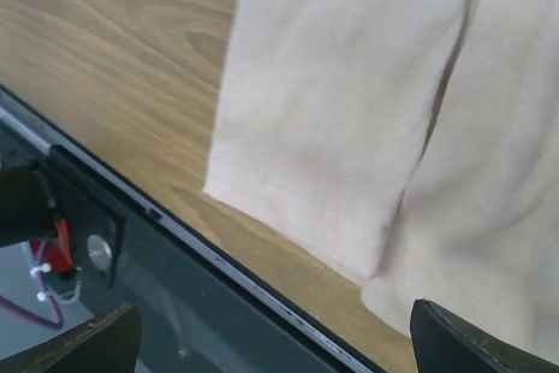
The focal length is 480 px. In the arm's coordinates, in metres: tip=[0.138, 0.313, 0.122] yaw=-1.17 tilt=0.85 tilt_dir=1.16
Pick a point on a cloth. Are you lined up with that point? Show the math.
Cloth: at (533, 224)
Spot straight below the gripper: (405, 244)
Error right in the image: about 0.053 m
Error up in the image: about 0.018 m
Image right, in the arm's axes = (cos(yaw), sin(yaw)) = (cos(-1.17), sin(-1.17)) = (0.390, -0.921)
Image up, in the arm's axes = (-sin(yaw), cos(yaw)) = (0.921, 0.390)
Move = error right * image right + error up * image up = 0.053 * (0.390, -0.921) + 0.018 * (0.921, 0.390) = (0.037, -0.042) m
Target = tip + move = (0.138, 0.313) + (0.037, -0.042) = (0.175, 0.271) m
Distance to move = sqrt(0.037^2 + (-0.042)^2) = 0.056 m
Lined up (within 0.02 m)? 0.056 >= 0.02, so no
